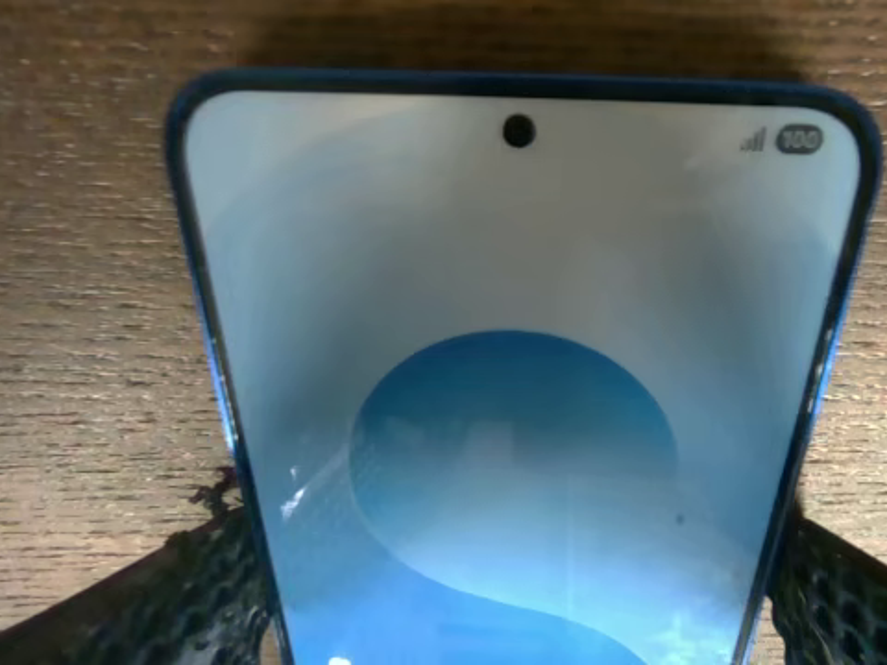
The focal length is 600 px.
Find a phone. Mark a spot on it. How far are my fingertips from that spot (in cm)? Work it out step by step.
Where the fingertips would meet: pixel (527, 545), depth ≈ 9.5 cm
Phone: pixel (522, 261), depth ≈ 6.9 cm
Ahead = object depth - fingertip depth = 6.9 - 9.5 = -2.6 cm
Right of the fingertips ≈ 0.0 cm
Down from the fingertips ≈ -4.2 cm
Straight-line distance = sqrt(ahead^2 + right^2 + down^2) = sqrt((-2.6)^2 + 0.0^2 + (-4.2)^2) = 4.9 cm
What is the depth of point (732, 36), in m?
0.067
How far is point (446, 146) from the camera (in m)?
0.064
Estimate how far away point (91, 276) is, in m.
0.081
